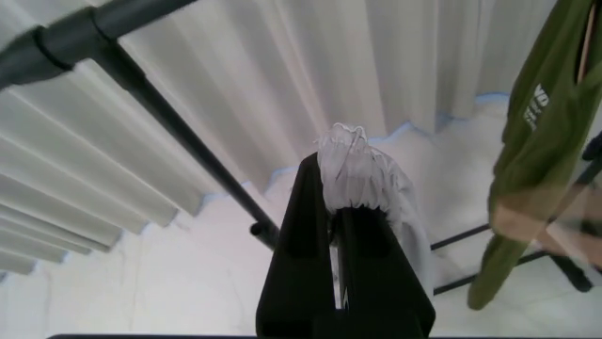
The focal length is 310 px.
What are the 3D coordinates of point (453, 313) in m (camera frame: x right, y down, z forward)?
(0.510, 0.480, 1.016)

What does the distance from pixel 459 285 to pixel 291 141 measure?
0.847 meters

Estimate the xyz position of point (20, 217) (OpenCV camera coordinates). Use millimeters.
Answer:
(-1178, 198, 1256)

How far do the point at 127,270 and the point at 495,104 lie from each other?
191.4 centimetres

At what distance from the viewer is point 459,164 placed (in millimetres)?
1277

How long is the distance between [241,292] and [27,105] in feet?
3.242

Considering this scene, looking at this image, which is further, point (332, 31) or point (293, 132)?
point (293, 132)

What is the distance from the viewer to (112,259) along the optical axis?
5.144 ft

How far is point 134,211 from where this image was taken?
1.427 m

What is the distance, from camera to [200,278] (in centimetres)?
136.3

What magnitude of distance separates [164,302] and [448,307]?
1.163 m

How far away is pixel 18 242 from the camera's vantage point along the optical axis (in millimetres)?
1433

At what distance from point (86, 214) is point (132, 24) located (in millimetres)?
1496

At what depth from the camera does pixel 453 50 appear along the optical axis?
109.2cm

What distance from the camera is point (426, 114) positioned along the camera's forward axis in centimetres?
128.8

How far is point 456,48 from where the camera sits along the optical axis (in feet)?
3.568

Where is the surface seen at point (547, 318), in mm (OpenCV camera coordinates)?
(769, 465, 948)

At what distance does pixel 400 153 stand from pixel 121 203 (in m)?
1.276

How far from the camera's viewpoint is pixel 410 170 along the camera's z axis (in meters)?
1.324

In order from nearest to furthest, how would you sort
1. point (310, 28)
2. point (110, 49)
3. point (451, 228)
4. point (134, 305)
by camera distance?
point (110, 49)
point (310, 28)
point (451, 228)
point (134, 305)

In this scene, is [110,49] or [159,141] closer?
[110,49]

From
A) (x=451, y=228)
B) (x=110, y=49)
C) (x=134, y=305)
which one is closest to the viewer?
(x=110, y=49)

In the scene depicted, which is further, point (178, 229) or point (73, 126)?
point (178, 229)
